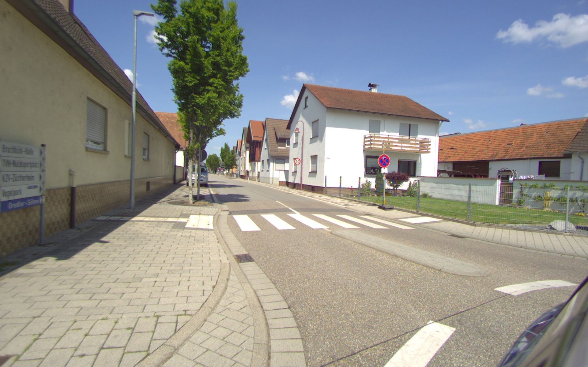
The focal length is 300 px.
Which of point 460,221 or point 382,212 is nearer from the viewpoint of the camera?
point 460,221

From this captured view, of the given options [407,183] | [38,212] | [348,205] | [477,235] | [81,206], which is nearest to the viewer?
[38,212]

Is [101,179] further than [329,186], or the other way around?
[329,186]

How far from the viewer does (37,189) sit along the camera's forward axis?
516 centimetres

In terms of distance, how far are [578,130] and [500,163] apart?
17.1 ft

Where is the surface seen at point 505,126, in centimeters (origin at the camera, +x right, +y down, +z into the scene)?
(1952, -465, 2755)

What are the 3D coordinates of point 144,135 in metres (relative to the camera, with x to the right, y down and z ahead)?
(-7.28, -2.11, 15.17)

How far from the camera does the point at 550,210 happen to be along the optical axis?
517 inches

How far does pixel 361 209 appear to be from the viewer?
1409 centimetres

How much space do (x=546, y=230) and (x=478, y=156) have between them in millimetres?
21034

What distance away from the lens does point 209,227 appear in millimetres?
8070

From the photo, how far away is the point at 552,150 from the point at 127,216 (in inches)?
1057

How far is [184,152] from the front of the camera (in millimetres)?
40116

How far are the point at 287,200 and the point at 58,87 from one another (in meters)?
12.1

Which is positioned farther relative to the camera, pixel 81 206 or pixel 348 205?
pixel 348 205

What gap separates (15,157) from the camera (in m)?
4.51

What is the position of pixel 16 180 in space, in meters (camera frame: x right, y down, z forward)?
(-4.16, 0.01, 4.63)

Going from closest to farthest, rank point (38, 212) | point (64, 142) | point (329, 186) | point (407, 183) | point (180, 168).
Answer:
point (38, 212)
point (64, 142)
point (329, 186)
point (407, 183)
point (180, 168)

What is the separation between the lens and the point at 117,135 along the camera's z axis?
10295 mm

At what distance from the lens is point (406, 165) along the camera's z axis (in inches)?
1124

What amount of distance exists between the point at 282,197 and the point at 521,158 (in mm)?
19295

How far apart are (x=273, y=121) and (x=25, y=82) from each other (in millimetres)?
39692

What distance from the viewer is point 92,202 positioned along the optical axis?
7985 millimetres
